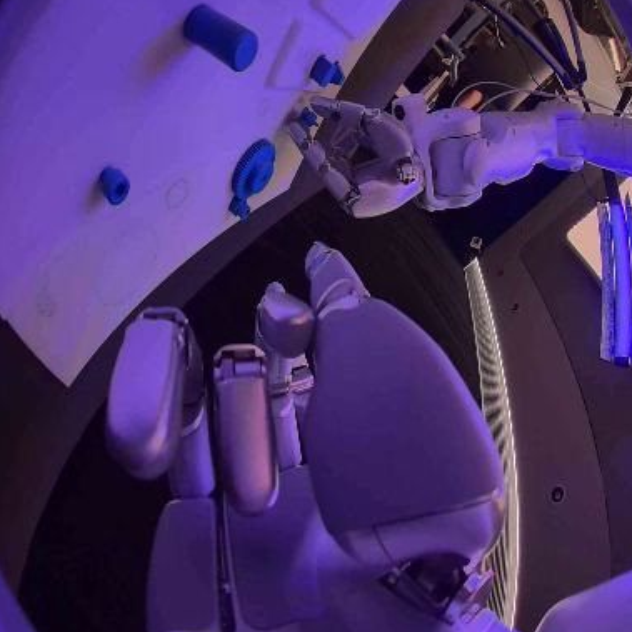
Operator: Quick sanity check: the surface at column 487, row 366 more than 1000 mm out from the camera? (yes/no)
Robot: Yes
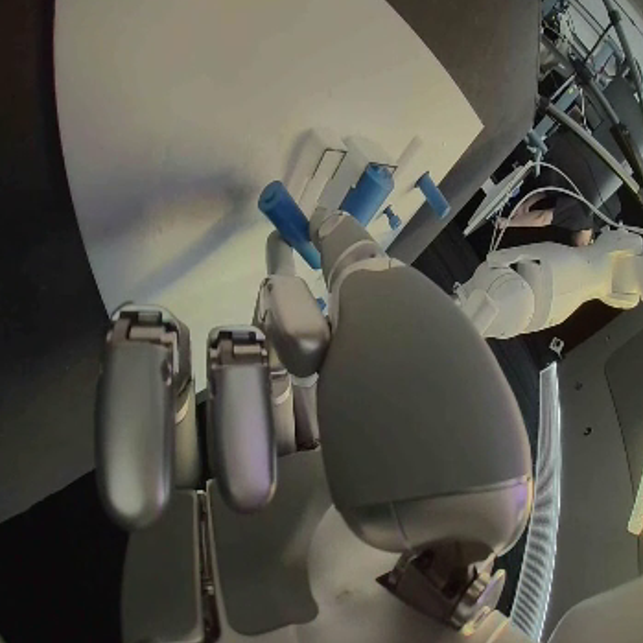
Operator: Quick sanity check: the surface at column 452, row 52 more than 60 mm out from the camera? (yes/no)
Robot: Yes
